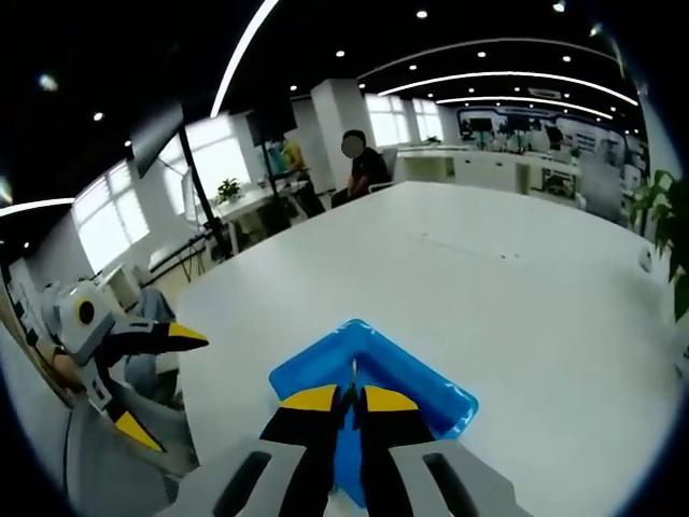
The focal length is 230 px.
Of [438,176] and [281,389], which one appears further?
[438,176]

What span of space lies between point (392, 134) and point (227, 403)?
5536mm

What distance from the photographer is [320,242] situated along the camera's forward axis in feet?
2.043

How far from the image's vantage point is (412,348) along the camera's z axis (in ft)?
0.881

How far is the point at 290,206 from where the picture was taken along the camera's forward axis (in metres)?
2.357

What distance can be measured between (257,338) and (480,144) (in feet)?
17.596

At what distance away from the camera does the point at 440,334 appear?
0.275 metres

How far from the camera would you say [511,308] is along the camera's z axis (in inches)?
10.69

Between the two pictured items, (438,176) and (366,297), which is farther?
(438,176)

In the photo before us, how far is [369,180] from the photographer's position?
2046mm

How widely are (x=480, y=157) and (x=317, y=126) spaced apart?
330.6cm

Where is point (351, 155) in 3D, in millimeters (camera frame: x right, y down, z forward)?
(38, -1165, 1998)

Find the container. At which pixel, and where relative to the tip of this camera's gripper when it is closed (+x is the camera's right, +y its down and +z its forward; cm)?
(420, 388), offset (6.8, 4.9, 7.2)

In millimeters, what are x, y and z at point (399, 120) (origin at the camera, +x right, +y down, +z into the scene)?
(1250, -3713, 4419)

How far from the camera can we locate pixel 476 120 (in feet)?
11.035

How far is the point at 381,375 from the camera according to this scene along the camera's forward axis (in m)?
0.239

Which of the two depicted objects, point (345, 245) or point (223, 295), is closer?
point (223, 295)

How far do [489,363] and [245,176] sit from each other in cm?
435.8
